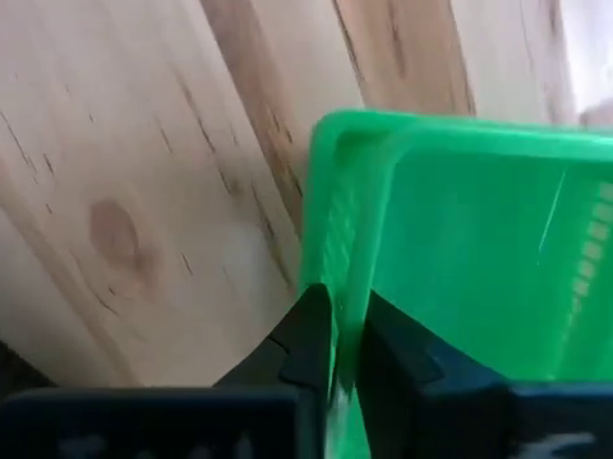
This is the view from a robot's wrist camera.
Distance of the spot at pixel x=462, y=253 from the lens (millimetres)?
173 mm, roughly.
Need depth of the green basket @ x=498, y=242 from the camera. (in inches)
The camera is 6.8 in from the green basket @ x=498, y=242.
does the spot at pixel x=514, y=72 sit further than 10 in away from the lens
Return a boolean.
False
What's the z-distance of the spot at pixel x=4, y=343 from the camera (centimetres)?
It's roughly 16.3 cm from the lens.
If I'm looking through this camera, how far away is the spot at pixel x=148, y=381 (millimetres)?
I'd say 179 mm.
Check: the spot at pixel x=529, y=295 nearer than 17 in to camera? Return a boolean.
True
